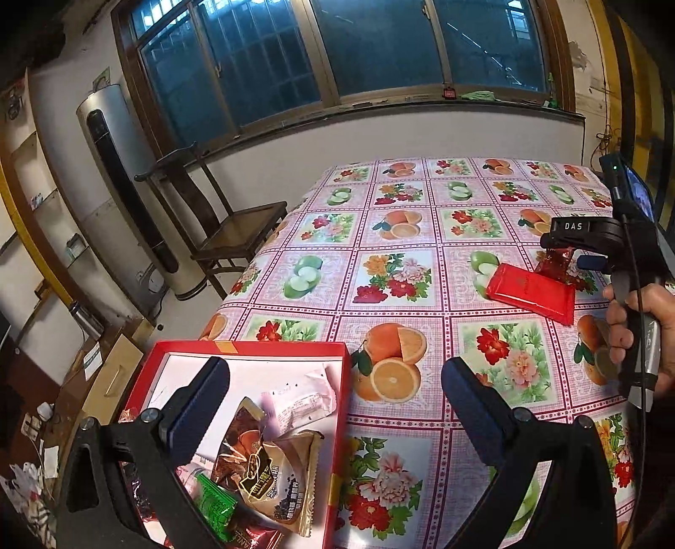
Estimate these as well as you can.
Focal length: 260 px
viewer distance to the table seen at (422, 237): 370 millimeters
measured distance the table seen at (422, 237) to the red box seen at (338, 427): 294 millimeters
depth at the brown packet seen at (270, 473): 144 millimeters
